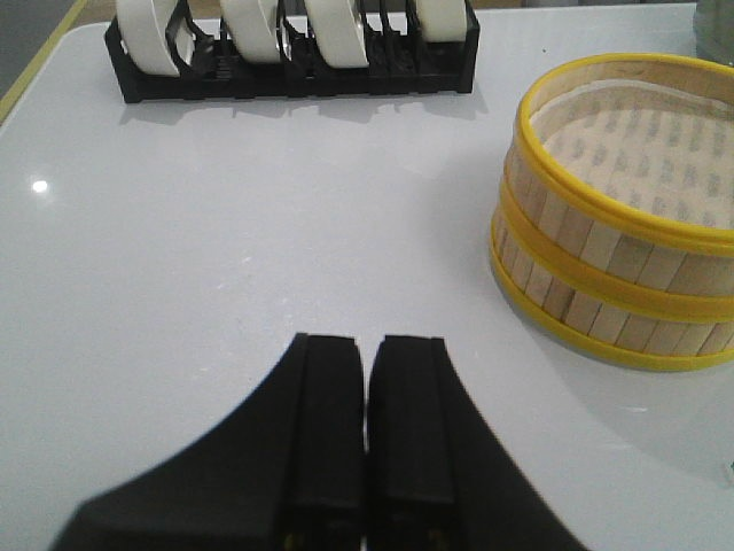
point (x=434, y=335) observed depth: 0.420m.
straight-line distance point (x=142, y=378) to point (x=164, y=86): 0.381m.
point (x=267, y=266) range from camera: 0.470m.
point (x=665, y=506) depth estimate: 0.333m.
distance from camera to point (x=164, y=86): 0.646m.
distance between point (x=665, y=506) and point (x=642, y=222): 0.168m.
